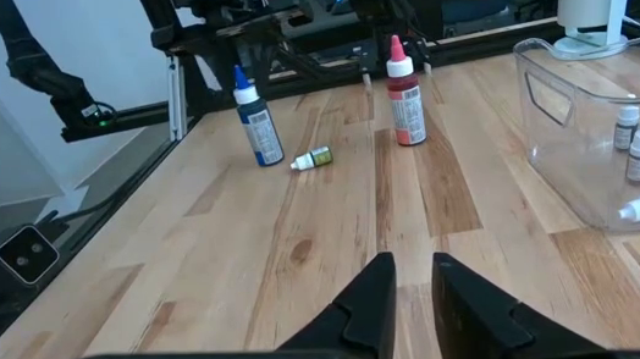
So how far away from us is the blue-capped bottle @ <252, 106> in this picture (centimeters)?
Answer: About 45.5 centimeters
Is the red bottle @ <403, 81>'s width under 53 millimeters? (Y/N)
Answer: Y
